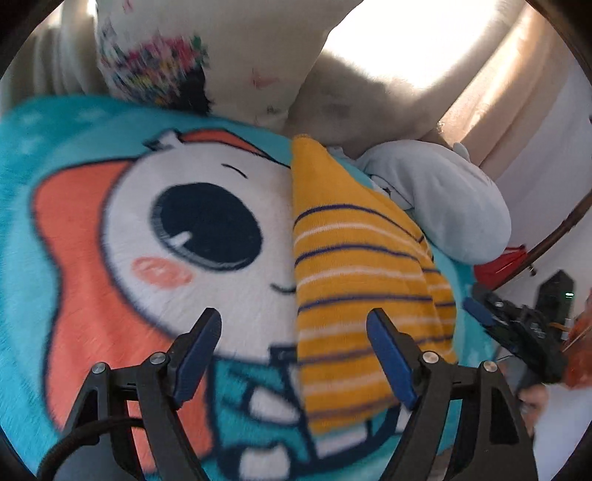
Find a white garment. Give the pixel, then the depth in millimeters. No white garment in this image.
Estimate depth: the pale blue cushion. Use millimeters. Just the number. 335
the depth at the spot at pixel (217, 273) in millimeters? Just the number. 170
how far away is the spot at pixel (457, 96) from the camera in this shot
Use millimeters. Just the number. 295
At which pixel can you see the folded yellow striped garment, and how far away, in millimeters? (355, 273), 166 millimetres
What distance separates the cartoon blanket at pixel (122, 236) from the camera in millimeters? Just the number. 145
